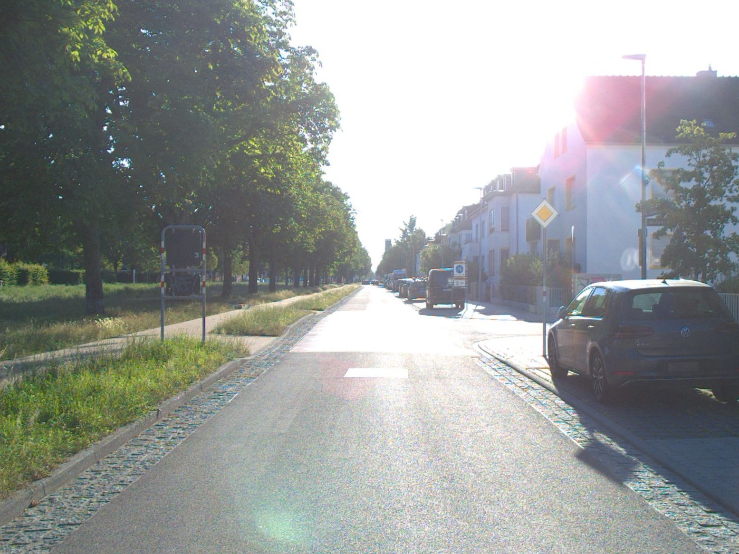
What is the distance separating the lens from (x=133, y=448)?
677cm

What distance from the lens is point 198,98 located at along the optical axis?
2181cm

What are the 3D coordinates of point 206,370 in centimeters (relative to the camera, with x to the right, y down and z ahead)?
(-239, 131, 1136)

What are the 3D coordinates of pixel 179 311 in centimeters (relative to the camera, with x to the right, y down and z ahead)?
(-647, 114, 2636)

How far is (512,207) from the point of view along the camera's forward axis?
5535 cm

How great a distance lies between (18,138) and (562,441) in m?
16.0

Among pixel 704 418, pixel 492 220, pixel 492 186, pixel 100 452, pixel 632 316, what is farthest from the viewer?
pixel 492 186

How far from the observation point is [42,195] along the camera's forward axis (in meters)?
19.3

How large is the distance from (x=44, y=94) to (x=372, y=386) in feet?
33.2

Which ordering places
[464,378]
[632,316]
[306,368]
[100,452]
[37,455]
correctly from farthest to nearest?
[306,368] > [464,378] > [632,316] > [100,452] > [37,455]

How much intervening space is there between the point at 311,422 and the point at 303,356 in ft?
23.2

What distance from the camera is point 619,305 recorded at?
9.17 m

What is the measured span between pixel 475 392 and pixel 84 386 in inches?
188

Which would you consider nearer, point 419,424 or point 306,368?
point 419,424

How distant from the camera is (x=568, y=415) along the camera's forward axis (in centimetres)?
848

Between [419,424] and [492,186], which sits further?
[492,186]

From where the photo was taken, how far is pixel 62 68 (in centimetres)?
1338

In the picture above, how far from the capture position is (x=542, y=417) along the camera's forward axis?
830 centimetres

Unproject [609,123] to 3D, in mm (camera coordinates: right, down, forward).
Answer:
(11814, -7215, 37418)

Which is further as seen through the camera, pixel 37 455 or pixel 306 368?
pixel 306 368

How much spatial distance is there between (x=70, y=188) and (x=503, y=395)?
1654 centimetres

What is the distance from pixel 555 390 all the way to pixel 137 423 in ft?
18.5

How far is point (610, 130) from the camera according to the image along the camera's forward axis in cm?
3666
